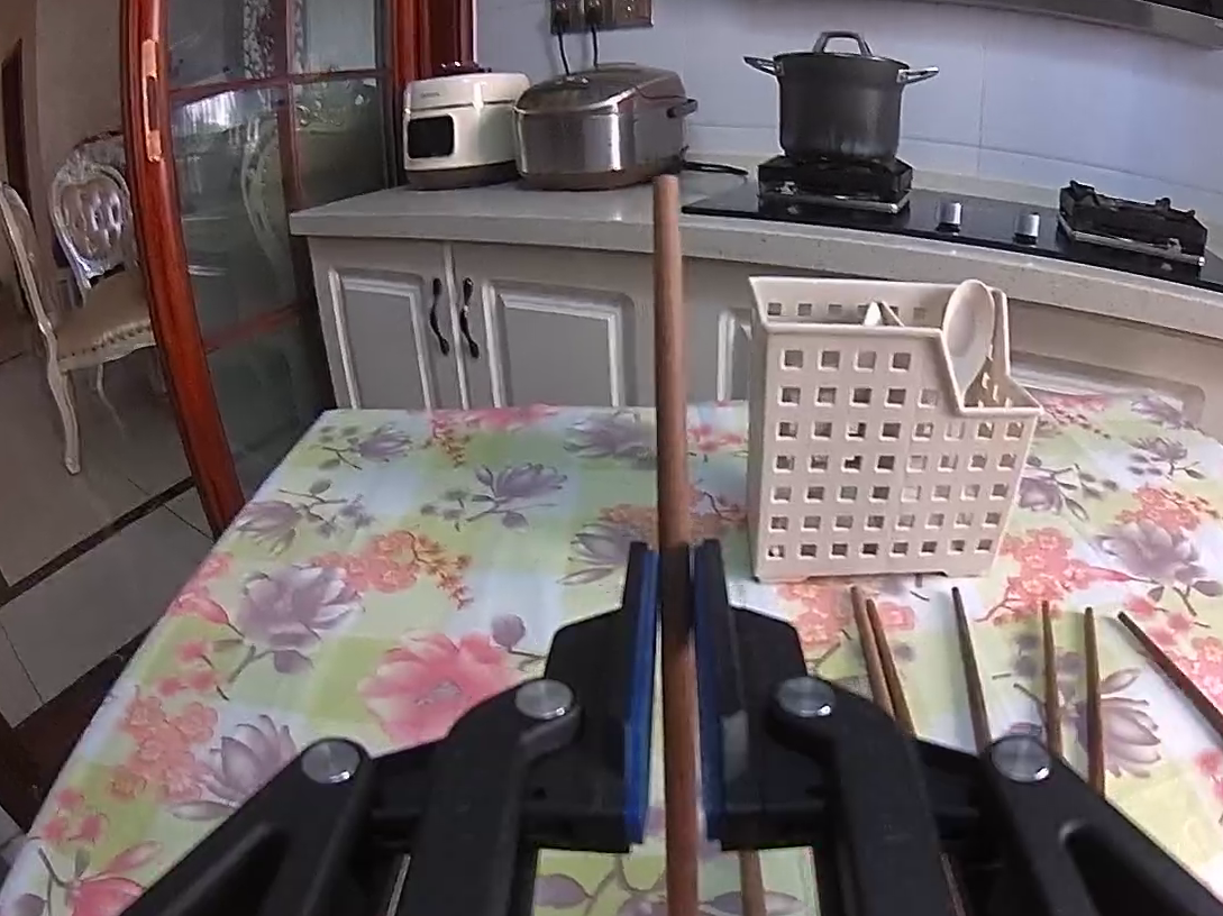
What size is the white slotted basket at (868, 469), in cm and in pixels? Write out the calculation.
True size ≈ 16.1 cm
Opposite edges: (893, 573), (896, 282)
Size in pixels = √((896 − 893)² + (573 − 282)²) = 291 px
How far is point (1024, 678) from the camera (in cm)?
28.9
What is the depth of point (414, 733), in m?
0.264
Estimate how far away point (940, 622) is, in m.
0.331
